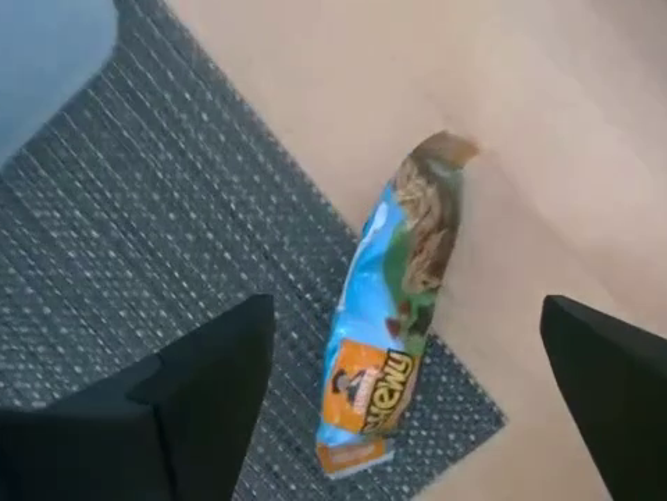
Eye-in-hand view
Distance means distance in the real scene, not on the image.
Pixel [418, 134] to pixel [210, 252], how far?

3.6 inches.

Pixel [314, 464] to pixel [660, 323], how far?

5.9 inches.

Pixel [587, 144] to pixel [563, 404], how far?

4.1 inches.

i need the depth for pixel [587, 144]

6.5 inches.

